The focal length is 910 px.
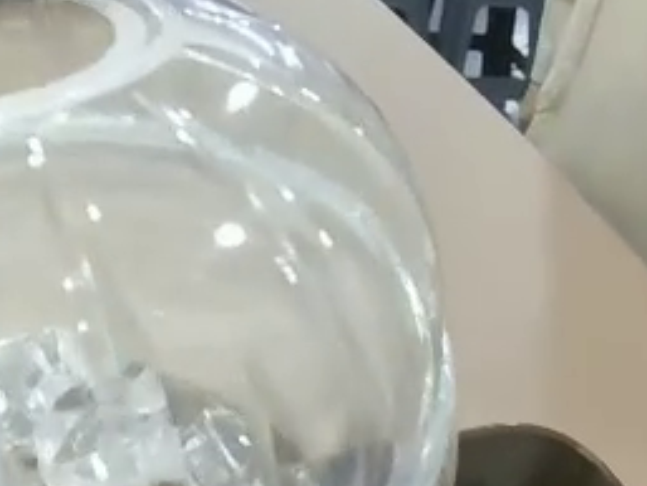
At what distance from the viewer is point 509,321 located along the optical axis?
0.35m

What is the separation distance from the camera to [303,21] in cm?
57.8

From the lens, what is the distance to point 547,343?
337 millimetres

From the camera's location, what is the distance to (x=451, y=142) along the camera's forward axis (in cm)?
46.1

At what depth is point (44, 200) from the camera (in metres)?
0.09

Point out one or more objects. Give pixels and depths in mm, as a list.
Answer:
- dome-lidded iced coffee (21, 373): 81 mm
- iced coffee cup (21, 424): 78 mm

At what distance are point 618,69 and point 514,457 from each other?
278mm

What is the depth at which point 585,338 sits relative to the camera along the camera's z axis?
0.34 metres

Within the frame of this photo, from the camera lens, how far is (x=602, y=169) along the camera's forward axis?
19.34 inches

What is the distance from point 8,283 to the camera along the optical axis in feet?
0.28

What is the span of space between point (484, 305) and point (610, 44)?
19.6cm

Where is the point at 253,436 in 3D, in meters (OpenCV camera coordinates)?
(-0.006, 0.018, 0.084)

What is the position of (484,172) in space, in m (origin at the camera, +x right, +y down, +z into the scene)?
(0.078, -0.034, 0.439)
